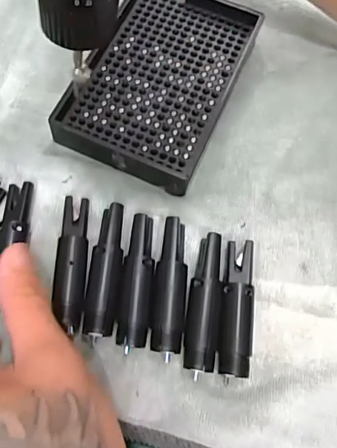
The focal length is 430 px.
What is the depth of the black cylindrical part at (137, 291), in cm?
22.8
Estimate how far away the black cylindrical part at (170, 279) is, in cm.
22.9
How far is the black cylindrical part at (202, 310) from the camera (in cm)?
22.6
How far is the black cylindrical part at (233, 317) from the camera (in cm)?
22.8
